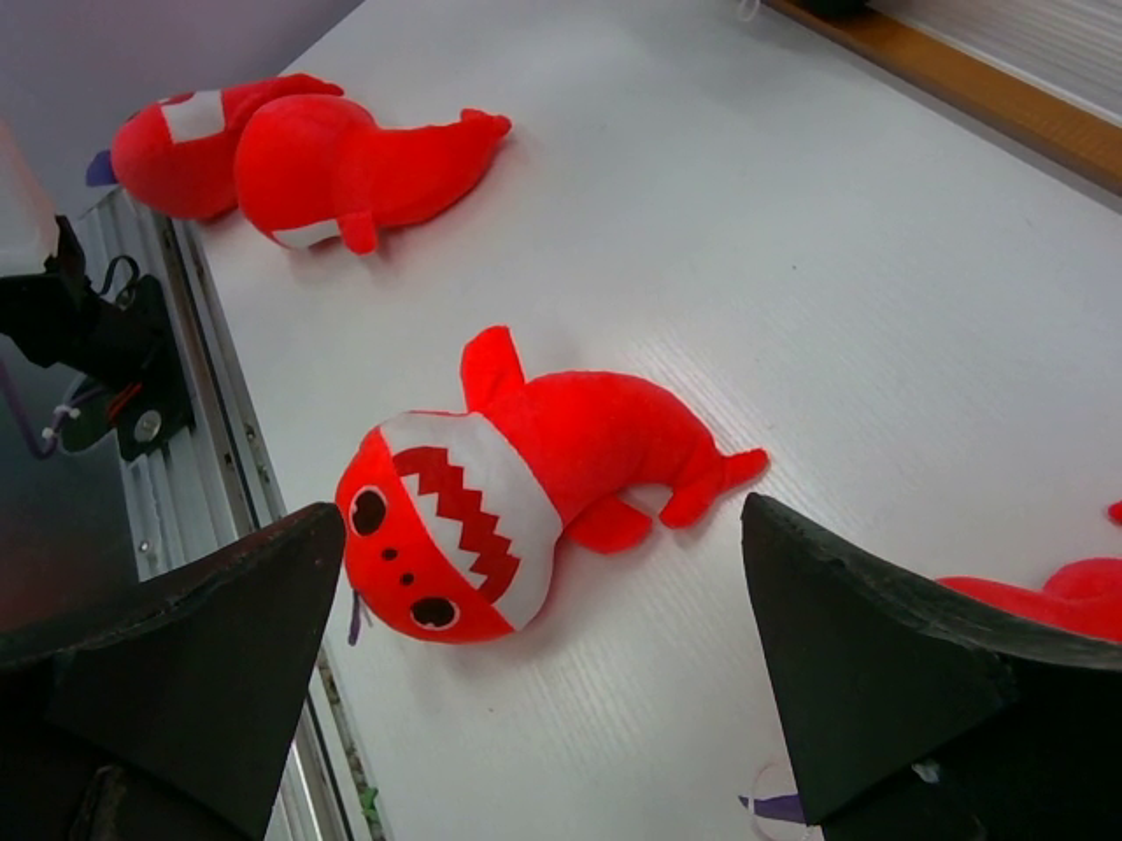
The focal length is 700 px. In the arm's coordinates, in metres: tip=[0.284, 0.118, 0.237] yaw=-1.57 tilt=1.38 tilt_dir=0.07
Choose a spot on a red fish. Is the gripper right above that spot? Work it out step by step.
Red fish: pixel (458, 503)
Spot straight below the gripper: (722, 666)
Error right in the picture ≈ -0.093 m
Error up in the picture ≈ 0.061 m
Picture right, in the arm's axes = (cos(yaw), sin(yaw)) = (cos(-1.57), sin(-1.57)) = (0.001, -1.000)
Picture up, in the arm's axes = (-sin(yaw), cos(yaw)) = (1.000, 0.001)
Move = error right × picture right + error up × picture up = -0.093 × (0.001, -1.000) + 0.061 × (1.000, 0.001) = (0.061, 0.093) m
Target = tip + move = (0.284, 0.118) + (0.061, 0.093) = (0.345, 0.211) m
Distance to move = √(0.061² + 0.093²) = 0.111 m
Lined up (within 0.02 m)? 0.111 ≥ 0.02, so no
